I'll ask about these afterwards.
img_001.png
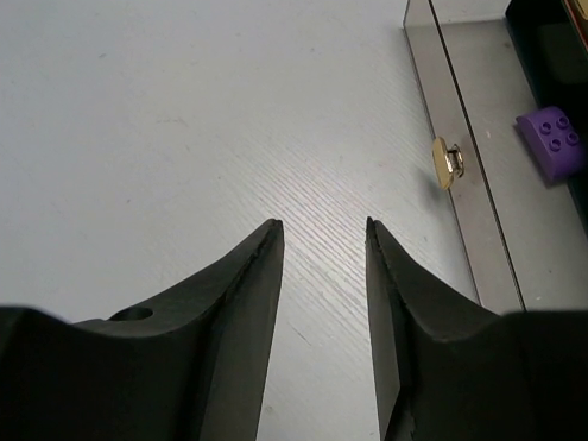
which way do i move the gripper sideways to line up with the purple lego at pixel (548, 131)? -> right
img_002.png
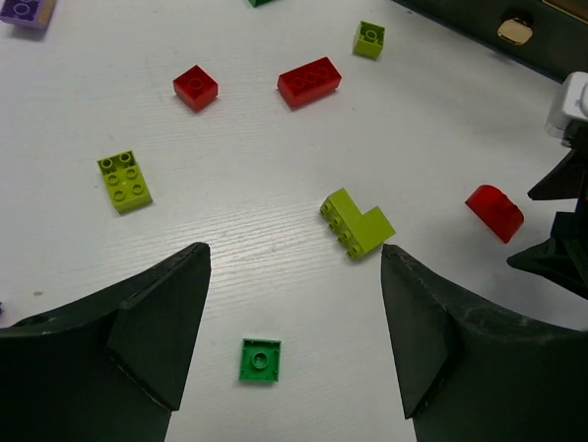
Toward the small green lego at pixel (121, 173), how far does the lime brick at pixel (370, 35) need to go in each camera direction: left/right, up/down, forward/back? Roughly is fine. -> left: 24cm, then down: 18cm, then back: 12cm
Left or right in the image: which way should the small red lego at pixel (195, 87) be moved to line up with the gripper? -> right
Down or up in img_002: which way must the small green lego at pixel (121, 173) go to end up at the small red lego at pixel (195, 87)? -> up
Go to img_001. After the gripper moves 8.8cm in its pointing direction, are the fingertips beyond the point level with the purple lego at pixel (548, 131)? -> no
